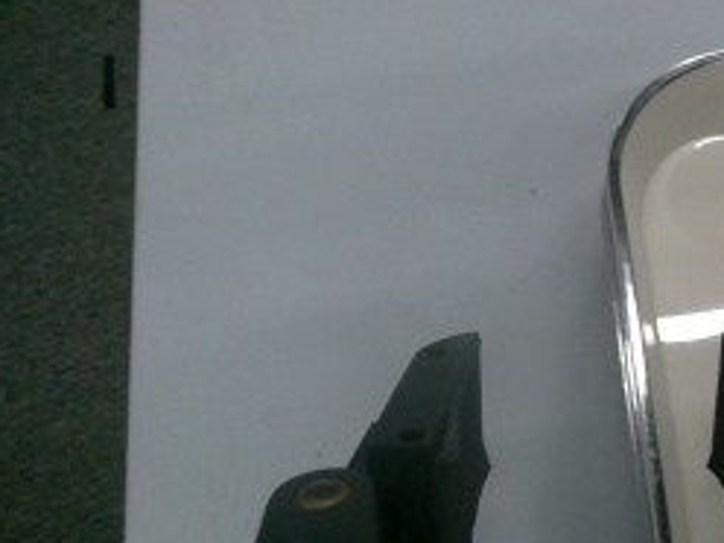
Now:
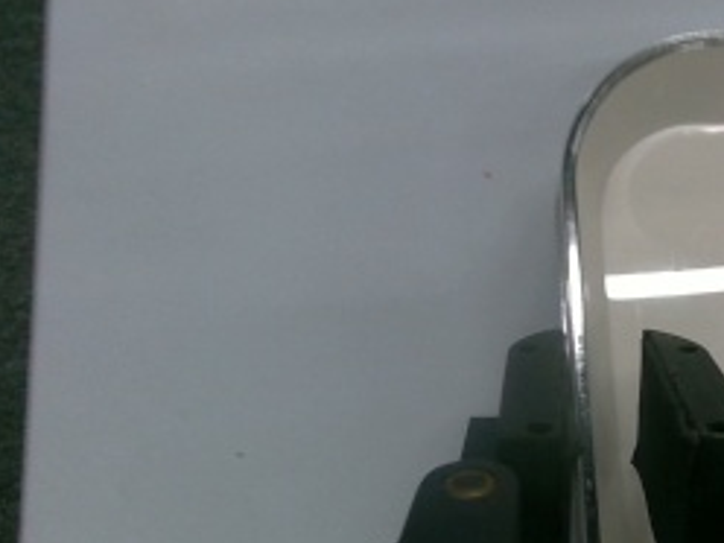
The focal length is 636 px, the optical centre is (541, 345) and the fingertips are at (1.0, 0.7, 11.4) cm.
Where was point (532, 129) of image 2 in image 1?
[570, 149]
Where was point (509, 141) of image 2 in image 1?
[549, 161]
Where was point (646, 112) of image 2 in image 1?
[677, 126]
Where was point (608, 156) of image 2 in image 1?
[645, 167]
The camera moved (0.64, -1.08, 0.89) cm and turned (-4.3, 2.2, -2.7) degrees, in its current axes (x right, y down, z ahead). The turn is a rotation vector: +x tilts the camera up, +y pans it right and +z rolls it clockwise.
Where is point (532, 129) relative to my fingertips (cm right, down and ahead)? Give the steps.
Match in image 1: (570, 149)
Lens distortion: small
With the camera's turn undone = (570, 149) rotated by (4.3, -2.2, 2.7) degrees = (557, 97)
Disparity in y = 97 - 129 = -32 px
Pixels from centre = 97 - 345 = -248 px
Depth = (focal length × move down - pixels from centre × move ahead) / disparity = (636 × (-1.08) - (-248) × 0.89) / (-32) = (-686.88 - (-220.72)) / (-32) = -466.16 / (-32) = 14.6 cm
Right of the camera = (x - centre x) × depth / focal length = (532 - 541) × 14.6 / 636 = -0.2 cm
Down from the camera = (y - centre y) × depth / focal length = (129 - 345) × 14.6 / 636 = -5.0 cm
From the fingertips = (right, down, depth) - fingertips = (-0.2, -5.0, 14.6) - (1.0, 0.7, 11.4) = (-1.2, -5.7, 3.2) cm
Between the fingers? no
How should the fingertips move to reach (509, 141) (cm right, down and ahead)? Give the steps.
Match in image 1: (549, 161)
Lens distortion: small
With the camera's turn undone = (549, 161) rotated by (4.3, -2.2, 2.7) degrees = (534, 108)
Disparity in y = 108 - 141 = -33 px
Pixels from centre = 108 - 345 = -237 px
Depth = (focal length × move down - pixels from centre × move ahead) / disparity = (636 × (-1.08) - (-237) × 0.89) / (-33) = (-686.88 - (-210.93)) / (-33) = -475.95 / (-33) = 14.4 cm
Right of the camera = (x - centre x) × depth / focal length = (509 - 541) × 14.4 / 636 = -0.7 cm
Down from the camera = (y - centre y) × depth / focal length = (141 - 345) × 14.4 / 636 = -4.6 cm
From the fingertips = (right, down, depth) - fingertips = (-0.7, -4.6, 14.4) - (1.0, 0.7, 11.4) = (-1.7, -5.3, 3.0) cm
Between the fingers? no
